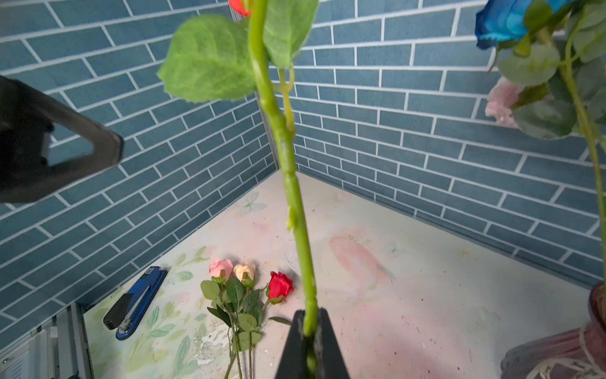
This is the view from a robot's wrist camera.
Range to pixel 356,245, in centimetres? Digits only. 55
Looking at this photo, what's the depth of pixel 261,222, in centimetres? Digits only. 67
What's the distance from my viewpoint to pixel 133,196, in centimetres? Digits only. 58
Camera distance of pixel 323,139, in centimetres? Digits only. 70
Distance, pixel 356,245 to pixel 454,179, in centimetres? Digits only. 27
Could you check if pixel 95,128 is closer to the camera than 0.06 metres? No.
